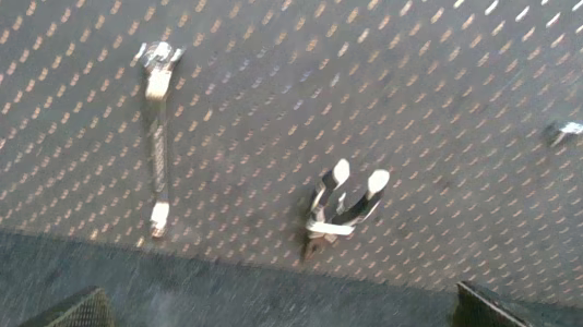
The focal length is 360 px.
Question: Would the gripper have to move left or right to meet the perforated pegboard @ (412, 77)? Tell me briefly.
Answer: I'm going with right.

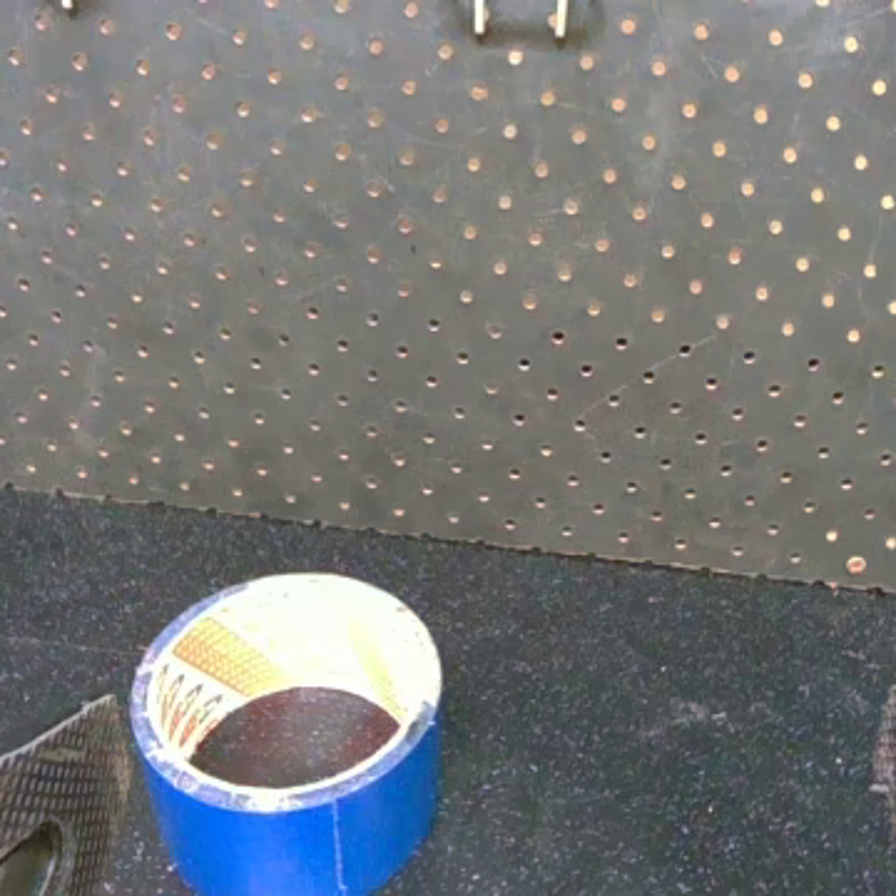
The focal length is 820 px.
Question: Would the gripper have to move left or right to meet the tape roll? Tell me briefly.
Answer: I'm going with left.

